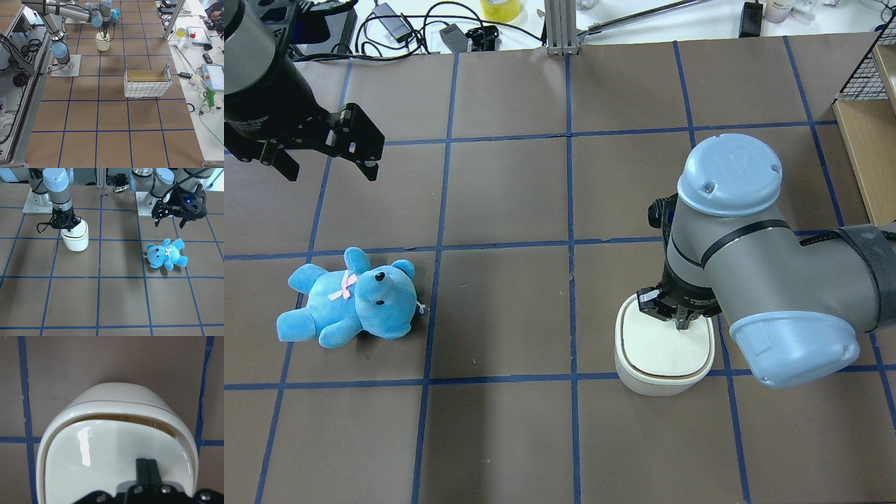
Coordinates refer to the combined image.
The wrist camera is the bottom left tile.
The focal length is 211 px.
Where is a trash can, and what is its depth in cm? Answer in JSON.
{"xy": [115, 409], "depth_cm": 15.5}
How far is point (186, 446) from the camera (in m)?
0.17
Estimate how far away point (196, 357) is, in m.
0.28
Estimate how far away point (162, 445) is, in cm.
15.7
